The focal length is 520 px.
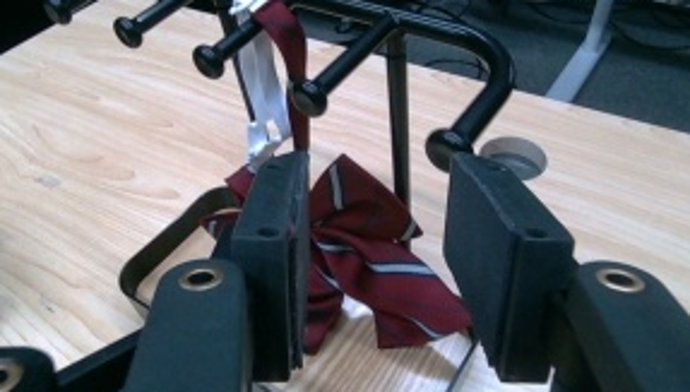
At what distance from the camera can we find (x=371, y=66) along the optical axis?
19.41 inches

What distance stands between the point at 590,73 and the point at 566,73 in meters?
0.072

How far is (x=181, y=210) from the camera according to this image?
386 mm

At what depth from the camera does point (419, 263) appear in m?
0.259

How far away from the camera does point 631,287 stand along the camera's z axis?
0.224ft

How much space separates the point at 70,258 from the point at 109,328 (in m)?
0.072

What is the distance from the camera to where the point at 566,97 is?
139.5 centimetres

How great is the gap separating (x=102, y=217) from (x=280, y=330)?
1.167 feet

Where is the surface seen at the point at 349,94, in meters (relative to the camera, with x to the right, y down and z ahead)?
(0.004, -0.091, 0.466)

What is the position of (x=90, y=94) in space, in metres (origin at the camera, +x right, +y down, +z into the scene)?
(-0.249, -0.099, 0.500)

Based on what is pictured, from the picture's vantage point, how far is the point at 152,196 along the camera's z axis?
0.398 m

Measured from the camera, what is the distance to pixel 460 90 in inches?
18.15

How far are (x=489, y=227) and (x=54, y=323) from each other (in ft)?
1.076

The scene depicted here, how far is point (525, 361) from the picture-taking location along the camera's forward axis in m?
0.080

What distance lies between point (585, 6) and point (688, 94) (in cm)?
50.7

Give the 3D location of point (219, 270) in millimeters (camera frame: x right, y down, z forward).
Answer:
(-17, 10, 72)

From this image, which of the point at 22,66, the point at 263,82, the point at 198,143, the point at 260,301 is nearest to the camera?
the point at 260,301

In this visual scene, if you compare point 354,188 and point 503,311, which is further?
point 354,188

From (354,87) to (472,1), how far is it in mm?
1556

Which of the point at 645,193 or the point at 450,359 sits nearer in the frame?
the point at 450,359

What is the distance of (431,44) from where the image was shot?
1686mm

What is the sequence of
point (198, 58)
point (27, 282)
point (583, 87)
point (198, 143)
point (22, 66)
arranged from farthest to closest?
1. point (583, 87)
2. point (22, 66)
3. point (198, 143)
4. point (27, 282)
5. point (198, 58)

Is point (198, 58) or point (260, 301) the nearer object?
point (260, 301)
